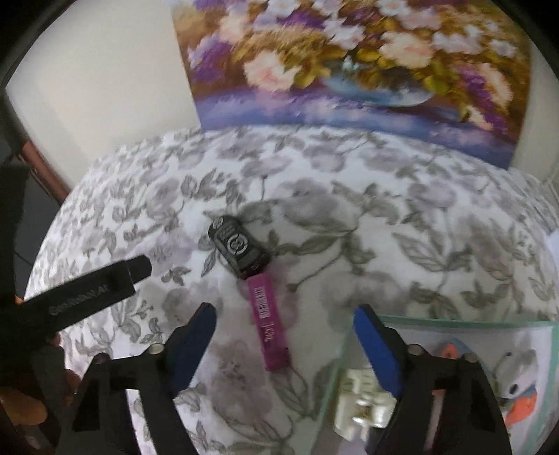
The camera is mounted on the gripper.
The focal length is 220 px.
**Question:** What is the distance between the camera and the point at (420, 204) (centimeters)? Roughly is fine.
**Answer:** The depth is 20 centimeters.

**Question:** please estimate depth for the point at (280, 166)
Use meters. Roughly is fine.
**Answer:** Estimated at 0.26 meters.

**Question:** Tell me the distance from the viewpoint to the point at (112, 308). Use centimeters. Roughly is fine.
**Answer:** 19 centimeters, roughly.

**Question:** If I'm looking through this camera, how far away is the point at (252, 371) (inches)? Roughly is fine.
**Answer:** Roughly 6 inches from the viewpoint.

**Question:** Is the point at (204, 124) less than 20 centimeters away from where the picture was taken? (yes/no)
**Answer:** no

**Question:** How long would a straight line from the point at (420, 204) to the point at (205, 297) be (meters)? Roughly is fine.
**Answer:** Around 0.24 meters, point to point.

